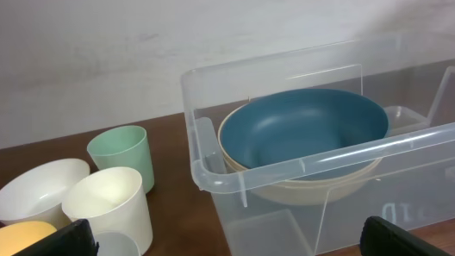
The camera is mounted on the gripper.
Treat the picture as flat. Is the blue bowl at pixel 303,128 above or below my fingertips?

The blue bowl at pixel 303,128 appears above the fingertips in the picture.

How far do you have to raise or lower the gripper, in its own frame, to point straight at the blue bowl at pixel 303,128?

In the gripper's own frame, the vertical correction needed to align with the blue bowl at pixel 303,128 is 10.7 centimeters down.

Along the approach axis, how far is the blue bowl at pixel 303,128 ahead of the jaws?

In the gripper's forward direction, the gap from the tips to the blue bowl at pixel 303,128 measures 31.7 centimeters.

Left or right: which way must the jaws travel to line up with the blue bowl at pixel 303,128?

Measured against the claw, the blue bowl at pixel 303,128 lies right.

